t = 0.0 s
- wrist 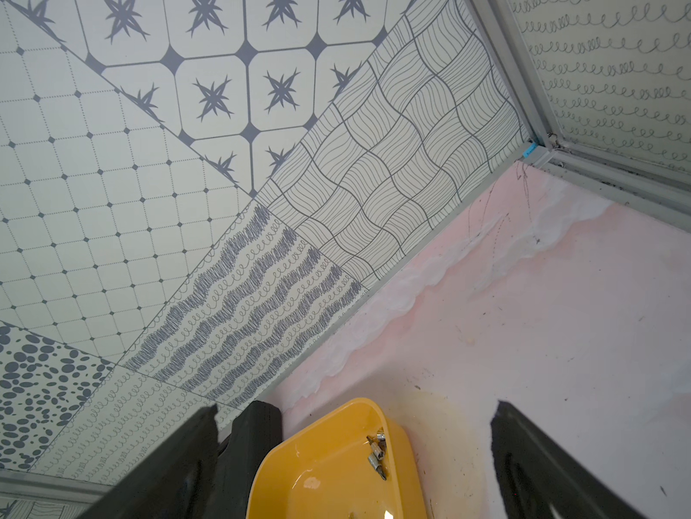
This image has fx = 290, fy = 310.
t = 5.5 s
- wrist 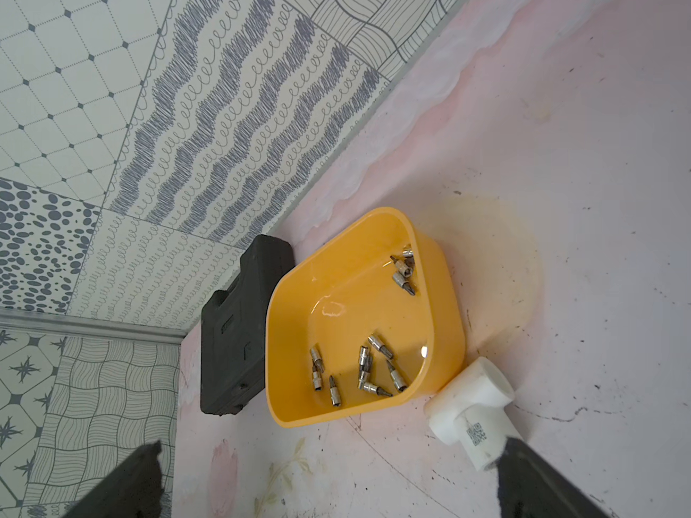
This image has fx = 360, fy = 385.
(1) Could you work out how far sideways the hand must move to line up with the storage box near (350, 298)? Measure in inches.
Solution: 1.1 inches right
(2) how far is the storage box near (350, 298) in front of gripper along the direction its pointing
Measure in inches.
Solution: 11.9 inches
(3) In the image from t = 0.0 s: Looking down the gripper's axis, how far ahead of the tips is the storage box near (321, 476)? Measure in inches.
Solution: 6.7 inches
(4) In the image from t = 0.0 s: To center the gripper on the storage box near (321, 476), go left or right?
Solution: Left
